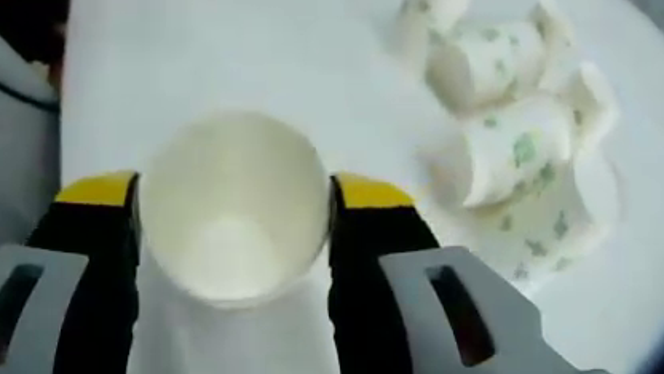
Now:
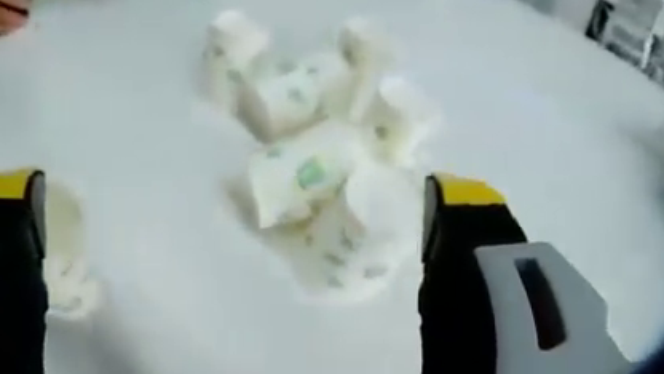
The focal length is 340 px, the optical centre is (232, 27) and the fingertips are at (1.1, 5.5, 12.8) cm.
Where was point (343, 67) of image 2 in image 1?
[538, 44]
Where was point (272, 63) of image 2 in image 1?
[475, 26]
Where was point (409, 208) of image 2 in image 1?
[607, 198]
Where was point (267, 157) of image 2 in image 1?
[484, 126]
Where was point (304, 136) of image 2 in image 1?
[511, 110]
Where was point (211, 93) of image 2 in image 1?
[402, 51]
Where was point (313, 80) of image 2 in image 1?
[513, 52]
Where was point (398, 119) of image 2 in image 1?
[592, 105]
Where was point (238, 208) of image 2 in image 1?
[431, 181]
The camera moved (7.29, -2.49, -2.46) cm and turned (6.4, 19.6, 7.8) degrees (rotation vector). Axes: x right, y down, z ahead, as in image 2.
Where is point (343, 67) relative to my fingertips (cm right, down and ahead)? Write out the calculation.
In image 1: (538, 44)
Lens distortion: too large to triangulate
Depth ≈ 28.9 cm
Right of the camera ≈ 9.9 cm
Down from the camera ≈ 3.6 cm
Offset = (right, down, depth) - fingertips = (9.9, 3.6, 28.9) - (1.1, 5.5, 12.8) = (8.8, -1.9, 16.1) cm
If I closed now, would that point be between the fingertips? no
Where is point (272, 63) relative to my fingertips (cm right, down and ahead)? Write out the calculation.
In image 1: (475, 26)
Lens distortion: too large to triangulate
Depth ≈ 30.0 cm
Right of the camera = (x - centre x) × depth / focal length = (272 - 232) × 30.0 / 340 = 3.5 cm
Down from the camera = (y - centre y) × depth / focal length = (63 - 27) × 30.0 / 340 = 3.2 cm
Offset = (right, down, depth) - fingertips = (3.5, 3.2, 30.0) - (1.1, 5.5, 12.8) = (2.4, -2.3, 17.2) cm
If I closed now, would that point be between the fingertips? no
